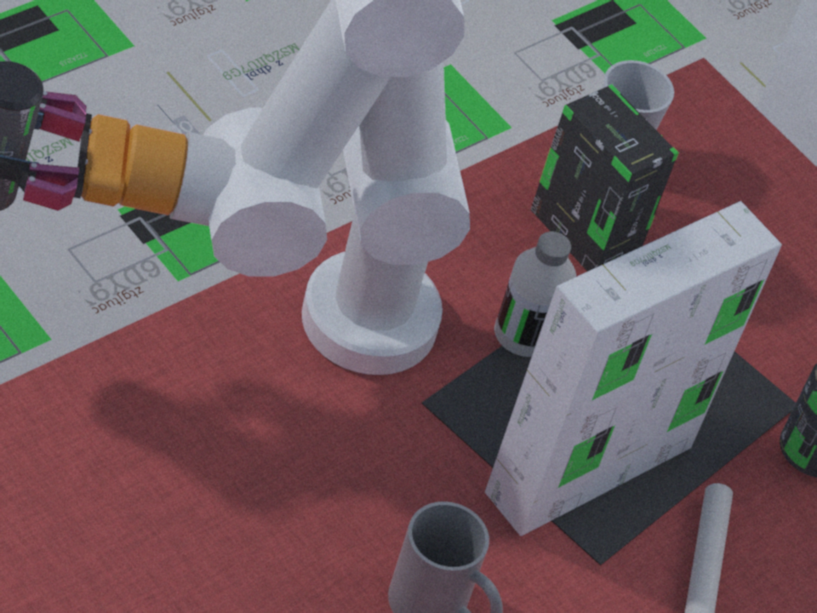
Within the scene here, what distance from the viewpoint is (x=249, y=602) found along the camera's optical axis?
2.087 m

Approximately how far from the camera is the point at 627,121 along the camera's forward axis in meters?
2.316

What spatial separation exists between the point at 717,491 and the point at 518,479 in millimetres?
196

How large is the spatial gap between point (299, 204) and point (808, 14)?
2.896 ft

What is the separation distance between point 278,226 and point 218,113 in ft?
4.644

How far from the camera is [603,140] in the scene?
2294mm

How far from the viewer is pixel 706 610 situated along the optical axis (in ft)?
7.001

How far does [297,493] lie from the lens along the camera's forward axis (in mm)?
2166

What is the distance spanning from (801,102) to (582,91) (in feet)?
2.791

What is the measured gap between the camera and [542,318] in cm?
226.5

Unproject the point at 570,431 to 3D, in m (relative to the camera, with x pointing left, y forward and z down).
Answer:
(-0.135, 2.072, 0.104)

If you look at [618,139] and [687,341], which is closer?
[687,341]

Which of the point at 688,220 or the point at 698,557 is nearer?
the point at 698,557

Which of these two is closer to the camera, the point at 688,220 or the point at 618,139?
the point at 618,139

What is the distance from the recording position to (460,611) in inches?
82.11

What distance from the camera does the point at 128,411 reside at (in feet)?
7.182

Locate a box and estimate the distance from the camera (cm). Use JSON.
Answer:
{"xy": [629, 365], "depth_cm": 204.6}

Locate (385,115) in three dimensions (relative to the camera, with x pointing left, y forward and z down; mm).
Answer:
(18, 2034, -156)
